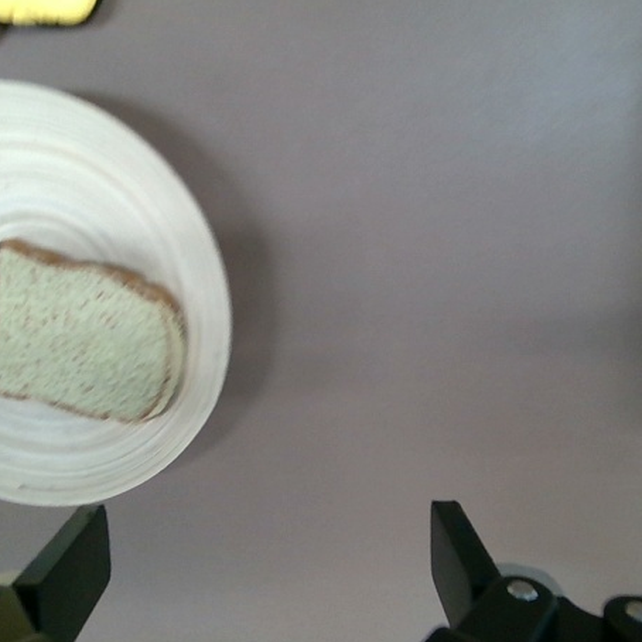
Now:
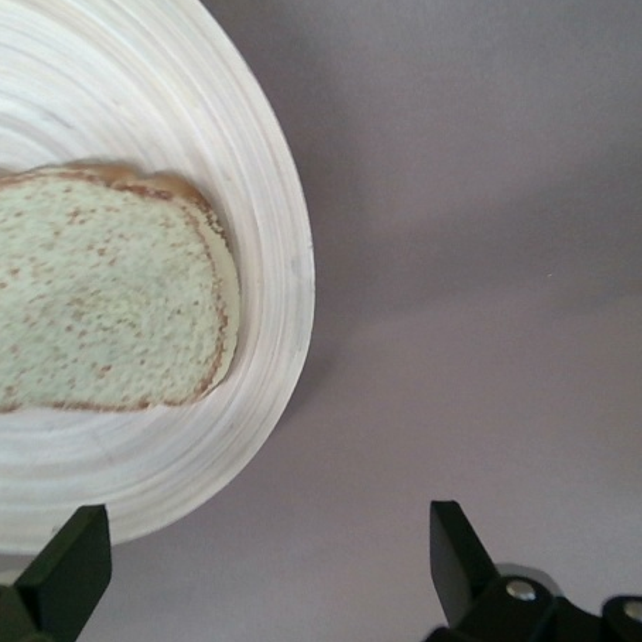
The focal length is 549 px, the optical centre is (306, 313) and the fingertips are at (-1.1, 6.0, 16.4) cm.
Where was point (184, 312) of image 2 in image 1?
[145, 367]
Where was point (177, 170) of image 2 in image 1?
[164, 284]
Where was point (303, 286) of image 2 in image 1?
[218, 370]
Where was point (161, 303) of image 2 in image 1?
[134, 358]
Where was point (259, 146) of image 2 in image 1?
[212, 286]
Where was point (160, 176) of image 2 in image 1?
[154, 286]
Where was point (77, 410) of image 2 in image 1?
[63, 410]
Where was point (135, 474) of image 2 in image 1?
[85, 462]
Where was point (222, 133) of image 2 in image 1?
[193, 274]
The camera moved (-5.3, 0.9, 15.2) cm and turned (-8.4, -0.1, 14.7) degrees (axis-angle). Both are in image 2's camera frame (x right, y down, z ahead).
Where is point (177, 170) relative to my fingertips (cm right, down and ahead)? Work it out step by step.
In image 1: (164, 284)
Lens distortion: small
With the camera's turn undone = (164, 284) rotated by (8.4, 0.1, -14.7) degrees = (150, 241)
Parallax in y = 241 − 170 = 71 px
Pixels from centre = 241 − 313 = -72 px
Depth = (focal length × move down − pixels from centre × move ahead) ÷ parallax = (549 × 0.9 − (-72) × 15.2) ÷ 71 = (494.1 − (-1094.4)) ÷ 71 = 1588.5 ÷ 71 = 22.4 cm
Right of the camera = (x − centre x) × depth ÷ focal length = (177 − 306) × 22.4 ÷ 549 = -5.3 cm
Down from the camera = (y − centre y) × depth ÷ focal length = (170 − 313) × 22.4 ÷ 549 = -5.8 cm
Offset = (right, down, depth) − fingertips = (-5.3, -5.8, 22.4) − (-1.1, 6.0, 16.4) = (-4.2, -11.8, 6.0) cm
Between the fingers? no
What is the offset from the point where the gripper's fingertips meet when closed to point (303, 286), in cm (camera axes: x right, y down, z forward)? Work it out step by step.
In image 1: (218, 370)
Lens distortion: small
With the camera's turn undone = (218, 370) rotated by (8.4, 0.1, -14.7) degrees = (227, 310)
Parallax in x = 227 − 303 = -76 px
Pixels from centre = 227 − 306 = -79 px
Depth = (focal length × move right − pixels from centre × move ahead) ÷ parallax = (549 × (-5.3) − (-79) × 15.2) ÷ (-76) = (-2909.7 − (-1200.8)) ÷ (-76) = -1708.9 ÷ (-76) = 22.5 cm
Right of the camera = (x − centre x) × depth ÷ focal length = (303 − 306) × 22.5 ÷ 549 = -0.1 cm
Down from the camera = (y − centre y) × depth ÷ focal length = (286 − 313) × 22.5 ÷ 549 = -1.1 cm
Offset = (right, down, depth) − fingertips = (-0.1, -1.1, 22.5) − (-1.1, 6.0, 16.4) = (1.0, -7.1, 6.1) cm
Between the fingers? no
